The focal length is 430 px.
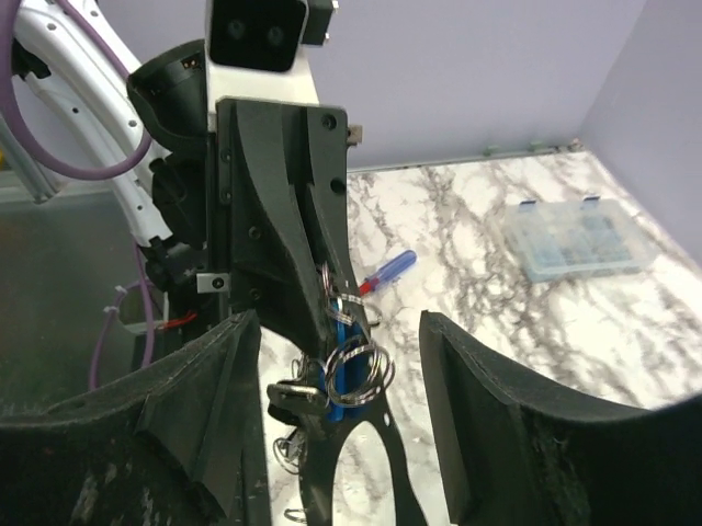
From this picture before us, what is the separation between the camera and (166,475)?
78mm

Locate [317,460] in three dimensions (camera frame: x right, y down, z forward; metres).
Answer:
(-0.016, 0.087, 0.191)

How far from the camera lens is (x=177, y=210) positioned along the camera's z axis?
1.049 ft

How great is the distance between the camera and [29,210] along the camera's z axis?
703 mm

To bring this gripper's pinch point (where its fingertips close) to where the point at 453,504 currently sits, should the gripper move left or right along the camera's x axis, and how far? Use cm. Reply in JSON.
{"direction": "right", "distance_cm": 3.0}

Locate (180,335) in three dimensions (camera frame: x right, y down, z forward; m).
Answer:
(-0.232, 0.093, 0.571)

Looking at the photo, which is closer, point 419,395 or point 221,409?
point 221,409

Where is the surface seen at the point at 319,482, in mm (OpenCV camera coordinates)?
(-16, 99, 195)

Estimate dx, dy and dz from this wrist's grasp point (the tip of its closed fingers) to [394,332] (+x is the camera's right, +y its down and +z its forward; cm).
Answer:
(6.1, 7.2, 44.7)

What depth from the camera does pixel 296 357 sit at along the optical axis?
1.856ft

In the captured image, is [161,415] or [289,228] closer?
[161,415]

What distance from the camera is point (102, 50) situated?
34.8 centimetres

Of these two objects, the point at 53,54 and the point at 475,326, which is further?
the point at 475,326

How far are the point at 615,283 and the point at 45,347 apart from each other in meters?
0.825

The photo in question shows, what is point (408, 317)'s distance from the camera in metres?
0.612

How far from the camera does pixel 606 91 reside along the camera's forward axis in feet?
2.732

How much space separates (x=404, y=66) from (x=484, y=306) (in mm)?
420

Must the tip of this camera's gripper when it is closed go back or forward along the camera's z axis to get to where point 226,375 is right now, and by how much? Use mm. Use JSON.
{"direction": "back", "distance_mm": 37}

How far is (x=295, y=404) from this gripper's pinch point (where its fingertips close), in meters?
0.044

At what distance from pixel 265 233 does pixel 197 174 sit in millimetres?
159

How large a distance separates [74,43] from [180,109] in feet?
0.577

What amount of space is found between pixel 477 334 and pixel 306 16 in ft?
1.624

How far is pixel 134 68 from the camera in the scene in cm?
35.3

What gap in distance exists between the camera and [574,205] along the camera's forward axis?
722 millimetres

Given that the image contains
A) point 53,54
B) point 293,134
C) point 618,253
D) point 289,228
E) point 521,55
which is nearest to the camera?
point 289,228

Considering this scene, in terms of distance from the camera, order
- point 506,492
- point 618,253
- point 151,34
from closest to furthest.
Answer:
point 506,492 < point 151,34 < point 618,253

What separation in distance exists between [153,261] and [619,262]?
2.171 feet
